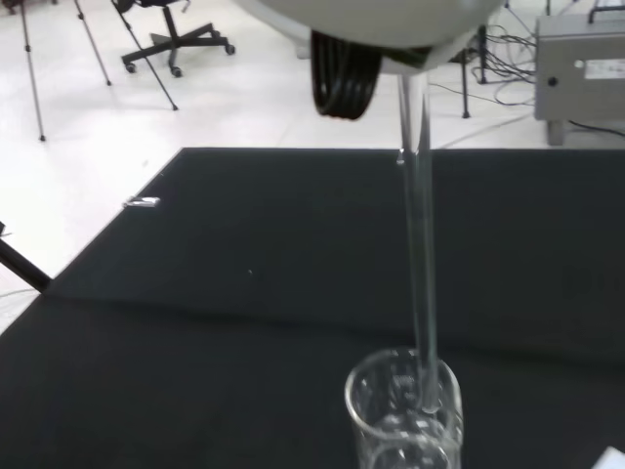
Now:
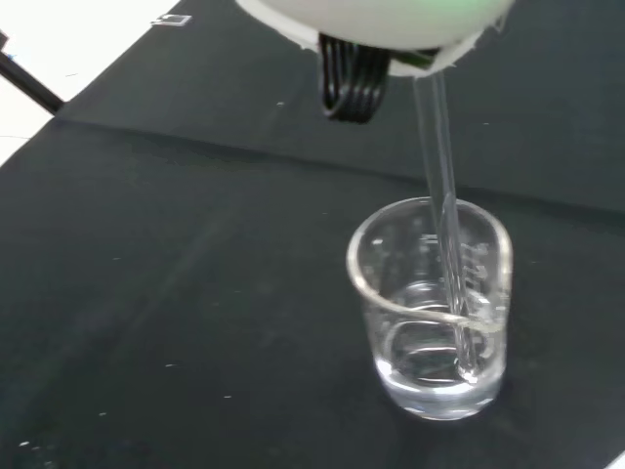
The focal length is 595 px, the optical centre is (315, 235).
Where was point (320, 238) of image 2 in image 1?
[301, 385]
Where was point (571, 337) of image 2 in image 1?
[508, 450]
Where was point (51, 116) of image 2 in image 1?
[38, 293]
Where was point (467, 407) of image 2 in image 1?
out of view
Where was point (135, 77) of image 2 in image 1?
[115, 254]
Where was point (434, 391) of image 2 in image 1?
out of view
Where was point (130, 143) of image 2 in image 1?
[119, 313]
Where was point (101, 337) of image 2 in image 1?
out of view
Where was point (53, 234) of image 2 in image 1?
[57, 402]
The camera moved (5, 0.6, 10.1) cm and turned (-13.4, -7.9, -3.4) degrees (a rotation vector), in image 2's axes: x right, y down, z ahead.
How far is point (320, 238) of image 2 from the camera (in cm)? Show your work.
Same point in image 1: (301, 385)
Lens distortion: small
With the camera's turn undone = (301, 385) rotated by (13.4, 7.9, 3.4) degrees = (378, 244)
Parallax in x = 378 - 320 = 58 px
Pixels from centre = 378 - 315 = 63 px
Depth = (focal length * move right - pixels from centre * move ahead) / parallax = (595 * 5 - 63 * 10.1) / 58 = (2975 - 636.3) / 58 = 2338.7 / 58 = 40.3 cm
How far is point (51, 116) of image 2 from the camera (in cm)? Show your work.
Same point in image 1: (38, 293)
Lens distortion: small
With the camera's turn undone = (38, 293) rotated by (13.4, 7.9, 3.4) degrees = (132, 140)
Parallax in x = 132 - 51 = 81 px
Pixels from centre = 132 - 315 = -183 px
Depth = (focal length * move right - pixels from centre * move ahead) / parallax = (595 * 5 - (-183) * 10.1) / 81 = (2975 - (-1848.3)) / 81 = 4823.3 / 81 = 59.5 cm
